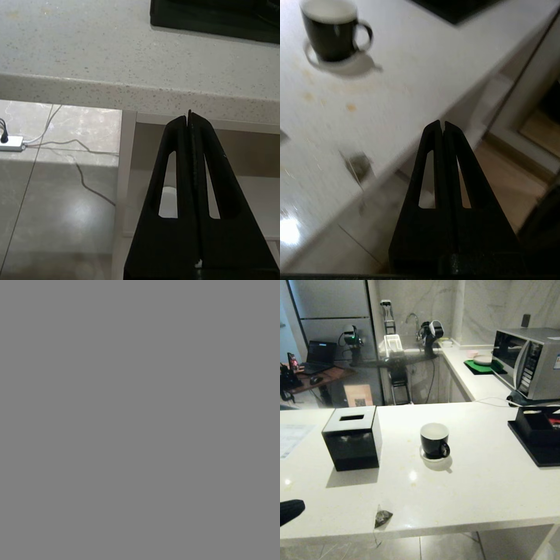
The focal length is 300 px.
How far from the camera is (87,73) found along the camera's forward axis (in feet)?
1.113

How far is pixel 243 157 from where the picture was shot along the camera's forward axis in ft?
2.526

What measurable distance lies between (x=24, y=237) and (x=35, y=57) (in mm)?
855

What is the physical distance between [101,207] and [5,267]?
0.354 metres

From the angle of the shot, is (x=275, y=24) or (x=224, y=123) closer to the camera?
(x=224, y=123)

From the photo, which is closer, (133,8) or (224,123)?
(224,123)

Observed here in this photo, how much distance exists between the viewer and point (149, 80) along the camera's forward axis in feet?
1.122

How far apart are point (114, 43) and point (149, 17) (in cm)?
9.9

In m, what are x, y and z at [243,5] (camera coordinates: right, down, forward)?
(0.175, -0.228, 0.480)

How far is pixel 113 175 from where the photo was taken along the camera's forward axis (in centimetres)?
122.3

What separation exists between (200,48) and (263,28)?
0.128 meters

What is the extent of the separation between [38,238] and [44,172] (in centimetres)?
27.0

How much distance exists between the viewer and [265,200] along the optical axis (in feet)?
2.263

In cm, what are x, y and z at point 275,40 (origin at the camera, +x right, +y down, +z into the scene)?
(20.9, -15.3, 43.2)

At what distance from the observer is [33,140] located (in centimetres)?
130.4

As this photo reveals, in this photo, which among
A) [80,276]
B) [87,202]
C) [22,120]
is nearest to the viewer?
[80,276]

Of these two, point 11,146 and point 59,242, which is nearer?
point 59,242

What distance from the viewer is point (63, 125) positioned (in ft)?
4.509

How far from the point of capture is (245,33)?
0.428 meters

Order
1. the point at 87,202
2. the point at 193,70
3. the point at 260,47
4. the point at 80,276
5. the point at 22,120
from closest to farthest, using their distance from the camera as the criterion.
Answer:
1. the point at 193,70
2. the point at 260,47
3. the point at 80,276
4. the point at 87,202
5. the point at 22,120

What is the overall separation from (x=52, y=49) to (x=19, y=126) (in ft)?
3.516

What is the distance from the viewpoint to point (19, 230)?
3.465 ft

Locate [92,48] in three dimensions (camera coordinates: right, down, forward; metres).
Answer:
(-0.059, -0.115, 0.376)
